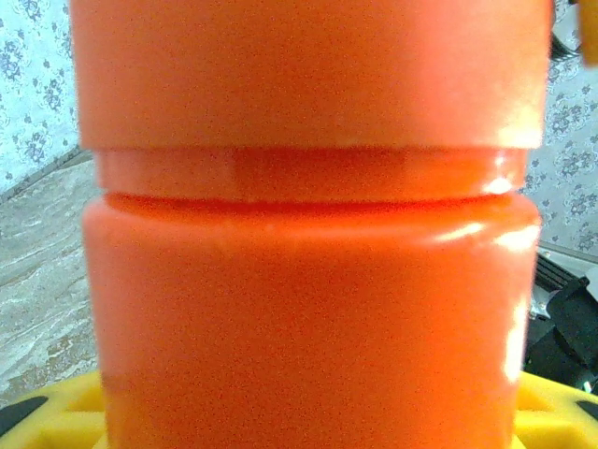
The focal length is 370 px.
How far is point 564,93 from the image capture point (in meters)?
0.521

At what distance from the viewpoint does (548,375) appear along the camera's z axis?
428mm

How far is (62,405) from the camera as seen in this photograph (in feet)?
0.205

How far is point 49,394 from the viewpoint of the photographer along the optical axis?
0.065 metres

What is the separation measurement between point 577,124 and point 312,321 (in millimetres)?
662

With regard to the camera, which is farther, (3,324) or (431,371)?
(3,324)

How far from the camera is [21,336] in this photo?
14.76 inches

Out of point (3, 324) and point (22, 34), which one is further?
point (22, 34)

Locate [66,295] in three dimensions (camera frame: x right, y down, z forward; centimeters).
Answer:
(-27.4, 8.1, 42.1)

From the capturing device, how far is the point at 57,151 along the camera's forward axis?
61.0cm

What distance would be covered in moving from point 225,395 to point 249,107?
0.036 metres

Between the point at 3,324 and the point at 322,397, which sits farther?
the point at 3,324

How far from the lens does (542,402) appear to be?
63 mm

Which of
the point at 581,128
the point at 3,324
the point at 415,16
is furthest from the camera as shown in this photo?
the point at 581,128

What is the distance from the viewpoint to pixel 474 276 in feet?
0.150

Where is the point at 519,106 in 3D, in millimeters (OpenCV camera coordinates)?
(28, -15, 46)

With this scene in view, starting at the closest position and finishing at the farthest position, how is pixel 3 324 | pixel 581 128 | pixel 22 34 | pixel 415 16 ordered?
pixel 415 16, pixel 3 324, pixel 22 34, pixel 581 128

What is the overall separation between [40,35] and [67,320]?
0.410 meters

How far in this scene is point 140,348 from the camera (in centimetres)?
5.0

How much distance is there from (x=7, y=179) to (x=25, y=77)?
5.84 inches

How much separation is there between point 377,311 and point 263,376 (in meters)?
0.017

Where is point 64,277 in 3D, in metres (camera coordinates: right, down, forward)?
(-0.289, 0.063, 0.438)

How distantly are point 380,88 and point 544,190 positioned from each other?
74.1 centimetres
